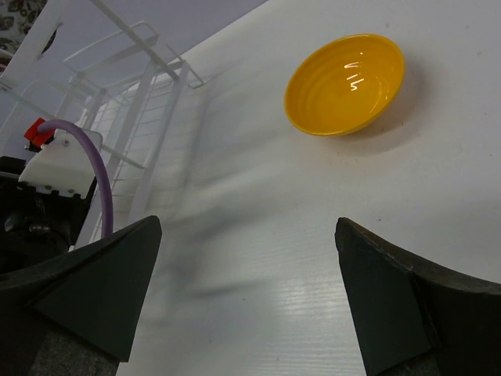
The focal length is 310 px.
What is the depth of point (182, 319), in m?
0.37
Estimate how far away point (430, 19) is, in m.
0.35
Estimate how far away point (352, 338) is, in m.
0.27
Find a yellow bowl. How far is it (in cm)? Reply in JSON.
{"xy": [343, 86], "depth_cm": 35.8}
